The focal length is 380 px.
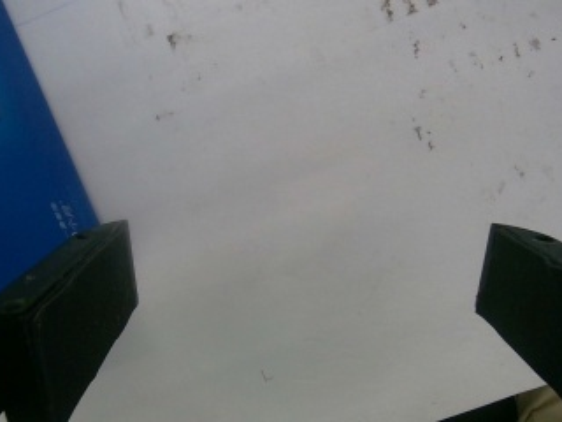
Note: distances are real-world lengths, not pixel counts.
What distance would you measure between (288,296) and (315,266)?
0.076ft

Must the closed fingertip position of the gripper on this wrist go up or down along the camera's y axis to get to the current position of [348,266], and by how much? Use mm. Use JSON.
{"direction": "down", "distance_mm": 24}

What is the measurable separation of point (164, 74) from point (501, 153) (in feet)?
0.631

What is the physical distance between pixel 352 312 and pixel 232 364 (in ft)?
0.253

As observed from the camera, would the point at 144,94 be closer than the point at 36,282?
No

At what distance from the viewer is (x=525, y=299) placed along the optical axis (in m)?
0.081

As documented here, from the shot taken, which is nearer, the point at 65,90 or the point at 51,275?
the point at 51,275

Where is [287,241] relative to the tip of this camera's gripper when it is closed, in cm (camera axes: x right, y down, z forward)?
(-0.2, 1.0, 10.5)

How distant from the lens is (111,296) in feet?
0.278

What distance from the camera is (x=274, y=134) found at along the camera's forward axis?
21.3cm

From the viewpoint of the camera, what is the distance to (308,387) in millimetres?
226

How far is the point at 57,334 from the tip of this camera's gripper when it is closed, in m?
0.068

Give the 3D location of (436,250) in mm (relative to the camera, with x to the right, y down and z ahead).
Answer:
(88, 22, 219)

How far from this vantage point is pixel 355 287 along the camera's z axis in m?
0.221

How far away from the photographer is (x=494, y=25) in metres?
0.208

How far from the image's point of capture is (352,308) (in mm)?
222

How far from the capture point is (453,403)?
227 millimetres

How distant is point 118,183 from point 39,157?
1.69 inches

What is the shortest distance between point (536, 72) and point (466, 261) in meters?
0.109

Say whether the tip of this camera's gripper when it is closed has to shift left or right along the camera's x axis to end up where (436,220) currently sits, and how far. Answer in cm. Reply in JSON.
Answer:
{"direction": "right", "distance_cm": 8.2}

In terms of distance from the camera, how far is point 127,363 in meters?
0.225

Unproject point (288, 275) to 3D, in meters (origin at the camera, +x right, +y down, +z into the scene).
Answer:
(0.004, 0.037, 0.220)

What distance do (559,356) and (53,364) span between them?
0.297 feet

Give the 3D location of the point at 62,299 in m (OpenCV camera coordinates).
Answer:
(-0.038, 0.016, 0.065)

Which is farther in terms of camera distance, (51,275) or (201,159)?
(201,159)
